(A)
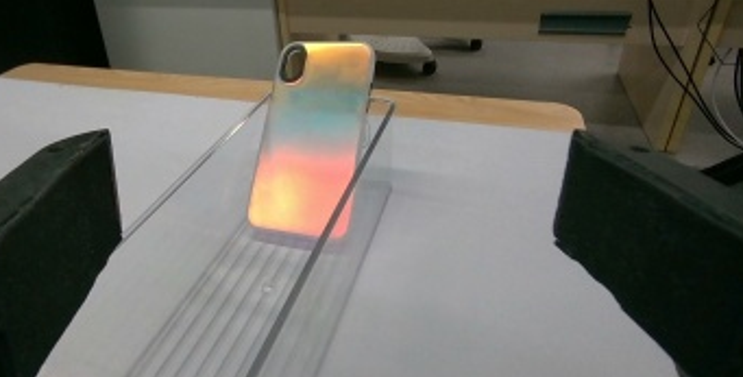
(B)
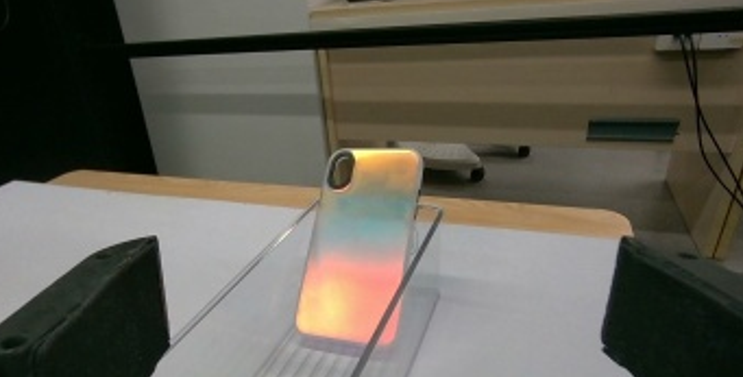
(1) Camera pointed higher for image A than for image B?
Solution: no
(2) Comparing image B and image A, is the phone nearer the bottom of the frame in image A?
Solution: no
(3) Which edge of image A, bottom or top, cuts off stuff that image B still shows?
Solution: top
